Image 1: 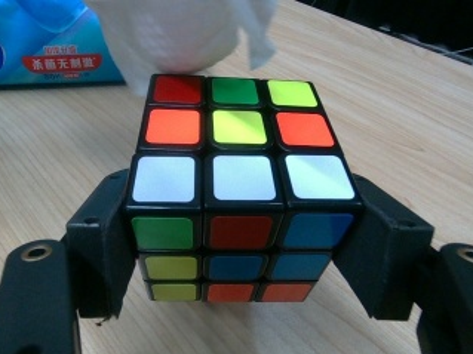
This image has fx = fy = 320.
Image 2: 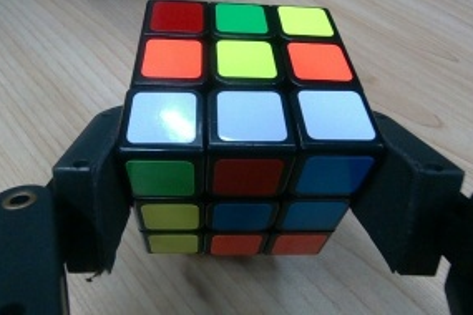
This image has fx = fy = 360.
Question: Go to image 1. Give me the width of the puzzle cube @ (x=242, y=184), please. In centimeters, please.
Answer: About 5 centimetres

